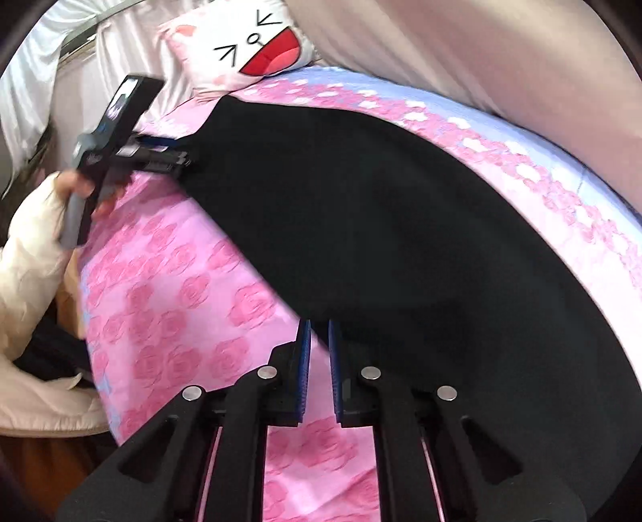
the spot at (405, 437) depth estimate ... 5 centimeters.
range to the spot at (126, 349) ... 15 centimeters.
the spot at (231, 153) z distance from camera ... 27 centimeters.
the spot at (413, 340) or the spot at (480, 166) in front ... The spot at (413, 340).
